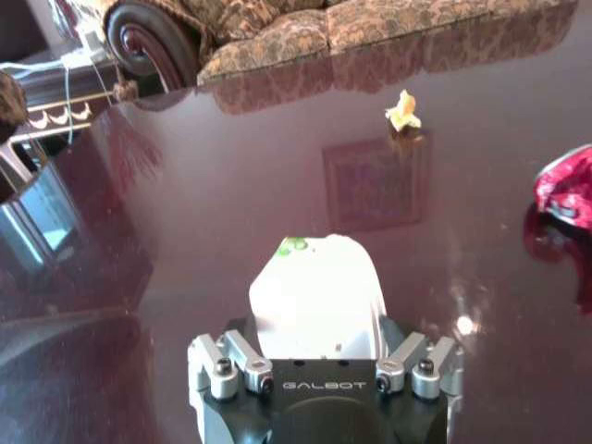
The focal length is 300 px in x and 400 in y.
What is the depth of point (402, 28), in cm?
108.1
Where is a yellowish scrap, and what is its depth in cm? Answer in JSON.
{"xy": [401, 116], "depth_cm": 47.2}
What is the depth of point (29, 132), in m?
1.460
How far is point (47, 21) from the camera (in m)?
1.996
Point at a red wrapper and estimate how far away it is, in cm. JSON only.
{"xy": [564, 182], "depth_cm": 29.4}
